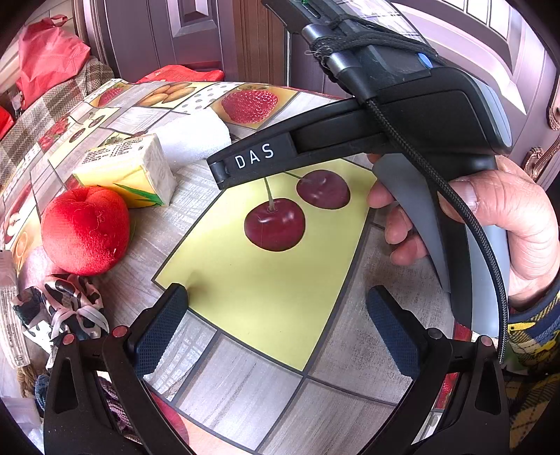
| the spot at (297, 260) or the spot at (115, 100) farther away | The spot at (115, 100). |
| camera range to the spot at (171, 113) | 220 millimeters. |
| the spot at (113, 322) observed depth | 98 millimeters. |
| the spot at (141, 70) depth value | 517 millimeters. |
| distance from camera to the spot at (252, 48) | 325 millimeters. |
